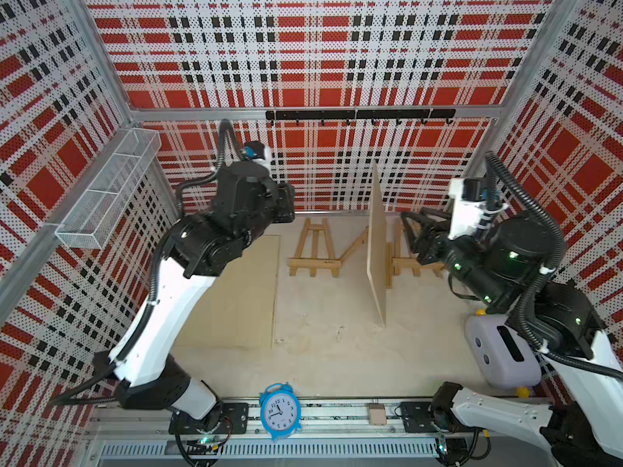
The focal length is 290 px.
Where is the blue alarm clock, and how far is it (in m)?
(280, 412), 0.735 m
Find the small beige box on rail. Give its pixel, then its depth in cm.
(377, 416), 74.9 cm
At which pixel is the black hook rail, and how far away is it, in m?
(373, 114), 0.902 m
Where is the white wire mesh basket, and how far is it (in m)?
(97, 213), 0.719 m
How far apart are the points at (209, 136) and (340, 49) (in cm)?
49.8
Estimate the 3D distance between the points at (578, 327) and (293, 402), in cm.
62.9
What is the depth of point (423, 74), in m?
0.842
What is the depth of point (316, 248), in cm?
112.2
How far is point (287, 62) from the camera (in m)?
0.811
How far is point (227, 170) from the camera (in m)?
0.380
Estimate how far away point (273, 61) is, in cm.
81.0
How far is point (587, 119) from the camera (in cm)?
66.6
